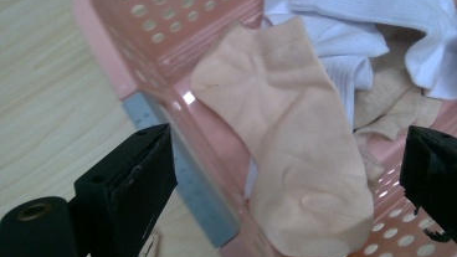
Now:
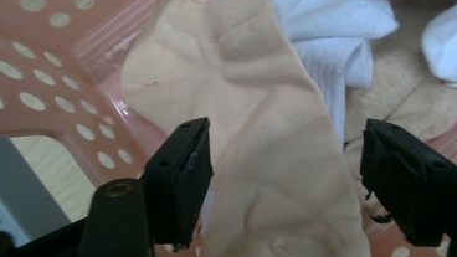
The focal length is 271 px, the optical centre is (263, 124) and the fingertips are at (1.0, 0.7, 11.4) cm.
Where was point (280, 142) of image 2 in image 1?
[308, 126]
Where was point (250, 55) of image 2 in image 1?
[289, 66]
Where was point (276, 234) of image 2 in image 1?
[304, 191]
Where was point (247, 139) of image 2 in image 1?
[284, 124]
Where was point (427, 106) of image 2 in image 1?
[412, 107]
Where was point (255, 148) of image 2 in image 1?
[290, 130]
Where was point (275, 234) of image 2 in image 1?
[303, 191]
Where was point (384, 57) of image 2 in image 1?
[380, 72]
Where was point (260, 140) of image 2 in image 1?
[294, 124]
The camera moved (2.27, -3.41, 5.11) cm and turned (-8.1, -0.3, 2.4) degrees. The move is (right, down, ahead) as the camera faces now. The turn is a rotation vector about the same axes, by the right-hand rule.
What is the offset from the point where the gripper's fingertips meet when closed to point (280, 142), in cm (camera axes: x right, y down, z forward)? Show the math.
Same point in image 1: (308, 126)
Lens distortion: small
Without the rotation = (308, 126) rotated by (8.1, 0.3, -2.4) degrees = (309, 86)
Shift in y = 86 − 142 = -56 px
Pixels from centre = 86 − 124 = -38 px
Depth = (focal length × move down − pixels from centre × move ahead) / shift = (271 × (-3.41) − (-38) × 5.11) / (-56) = (-924.11 − (-194.18)) / (-56) = -729.93 / (-56) = 13.0 cm
Right of the camera = (x − centre x) × depth / focal length = (280 − 263) × 13.0 / 271 = 0.8 cm
Down from the camera = (y − centre y) × depth / focal length = (142 − 124) × 13.0 / 271 = 0.9 cm
From the fingertips = (right, down, depth) − fingertips = (0.8, 0.9, 13.0) − (1.0, 0.7, 11.4) = (-0.2, 0.2, 1.6) cm
Would the fingertips close on that exact spot? no
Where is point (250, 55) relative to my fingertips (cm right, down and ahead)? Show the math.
Same point in image 1: (289, 66)
Lens distortion: small
Without the rotation = (289, 66) rotated by (8.1, 0.3, -2.4) degrees = (288, 23)
Shift in x = 288 − 250 = 38 px
Pixels from centre = 288 − 263 = 25 px
Depth = (focal length × move right − pixels from centre × move ahead) / shift = (271 × 2.27 − 25 × 5.11) / 38 = (615.17 − 127.75) / 38 = 487.42 / 38 = 12.8 cm
Right of the camera = (x − centre x) × depth / focal length = (250 − 263) × 12.8 / 271 = -0.6 cm
Down from the camera = (y − centre y) × depth / focal length = (55 − 124) × 12.8 / 271 = -3.3 cm
From the fingertips = (right, down, depth) − fingertips = (-0.6, -3.3, 12.8) − (1.0, 0.7, 11.4) = (-1.6, -4.0, 1.4) cm
Would the fingertips close on that exact spot? no
